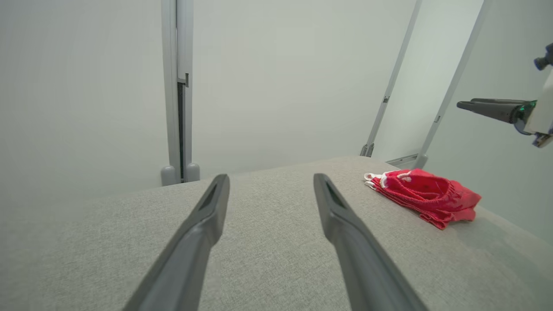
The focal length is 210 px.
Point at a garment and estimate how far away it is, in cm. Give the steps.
Position in the image: (425, 196)
Edge pixels: (412, 209), (432, 174)
Span in pixels = √((432 − 412)² + (209 − 174)²) = 40 px
Actual span ≈ 7.0 cm
Distance = focal length × actual span ÷ span in pixels = 210 × 7.0 ÷ 40 = 36.8 cm
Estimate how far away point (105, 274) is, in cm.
17.7
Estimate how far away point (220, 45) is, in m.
0.563
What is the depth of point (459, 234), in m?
0.317
